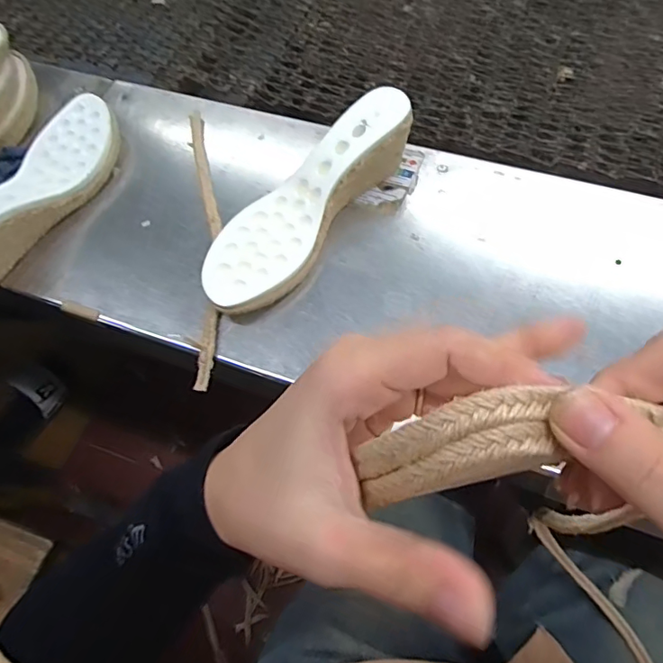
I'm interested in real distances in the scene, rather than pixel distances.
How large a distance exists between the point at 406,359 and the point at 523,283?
275mm

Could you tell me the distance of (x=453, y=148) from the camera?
505 mm

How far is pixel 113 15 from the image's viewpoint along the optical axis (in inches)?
26.93

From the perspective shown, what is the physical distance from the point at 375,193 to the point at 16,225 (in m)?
0.314

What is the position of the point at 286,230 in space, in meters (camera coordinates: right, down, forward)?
(-0.036, -0.087, 0.440)

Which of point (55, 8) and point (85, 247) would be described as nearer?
point (85, 247)

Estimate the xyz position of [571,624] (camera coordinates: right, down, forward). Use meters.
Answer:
(0.223, 0.270, 0.464)

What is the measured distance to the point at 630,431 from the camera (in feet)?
0.420

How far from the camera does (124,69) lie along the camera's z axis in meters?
0.627

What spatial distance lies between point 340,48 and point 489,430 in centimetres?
59.2

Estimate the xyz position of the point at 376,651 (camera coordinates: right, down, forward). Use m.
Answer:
(0.039, 0.265, 0.432)

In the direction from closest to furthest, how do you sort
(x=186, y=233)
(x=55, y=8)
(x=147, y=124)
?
(x=186, y=233), (x=147, y=124), (x=55, y=8)

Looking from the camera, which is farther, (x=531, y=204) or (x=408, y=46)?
(x=408, y=46)

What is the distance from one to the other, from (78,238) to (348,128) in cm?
28.4

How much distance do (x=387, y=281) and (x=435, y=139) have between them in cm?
18.7

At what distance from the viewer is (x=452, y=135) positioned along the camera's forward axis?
0.516m

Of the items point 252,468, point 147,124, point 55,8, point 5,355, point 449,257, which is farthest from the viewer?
point 5,355

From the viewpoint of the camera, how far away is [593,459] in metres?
0.132

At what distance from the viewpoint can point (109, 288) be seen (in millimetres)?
464

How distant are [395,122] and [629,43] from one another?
0.343 meters

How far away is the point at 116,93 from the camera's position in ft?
1.921

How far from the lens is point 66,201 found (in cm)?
49.8

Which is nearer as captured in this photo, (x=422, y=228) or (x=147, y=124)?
(x=422, y=228)
